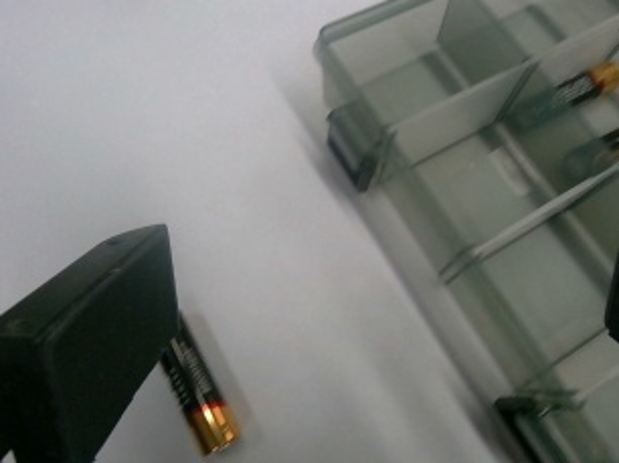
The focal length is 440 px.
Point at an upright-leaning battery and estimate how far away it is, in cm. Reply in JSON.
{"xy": [209, 417], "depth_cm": 14.5}
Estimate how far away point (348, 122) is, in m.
0.159
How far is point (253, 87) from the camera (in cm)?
20.2
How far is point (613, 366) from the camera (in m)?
0.159
